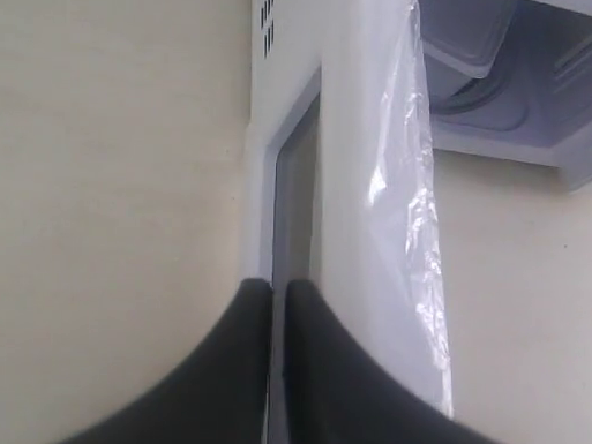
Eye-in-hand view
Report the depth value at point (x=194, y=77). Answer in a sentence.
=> The depth of point (x=194, y=77) is 21.6 inches.
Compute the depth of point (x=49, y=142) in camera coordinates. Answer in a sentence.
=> The camera's distance to point (x=49, y=142) comes out to 18.9 inches.
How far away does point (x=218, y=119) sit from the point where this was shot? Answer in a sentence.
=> The scene depth at point (x=218, y=119) is 21.2 inches.
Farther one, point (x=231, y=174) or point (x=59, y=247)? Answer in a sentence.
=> From the camera's viewpoint, the farther of point (x=231, y=174) and point (x=59, y=247) is point (x=231, y=174).
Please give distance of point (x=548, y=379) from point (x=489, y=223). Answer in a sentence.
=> Point (x=489, y=223) lies at a distance from point (x=548, y=379) of about 6.2 inches.
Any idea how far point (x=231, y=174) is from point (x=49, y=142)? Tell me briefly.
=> Straight-line distance, point (x=231, y=174) to point (x=49, y=142): 6.2 inches.
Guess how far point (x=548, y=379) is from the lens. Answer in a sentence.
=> In this image, the depth of point (x=548, y=379) is roughly 21.5 inches.
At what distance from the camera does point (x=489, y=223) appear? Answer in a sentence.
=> Along the camera's viewing axis, point (x=489, y=223) is 23.3 inches out.
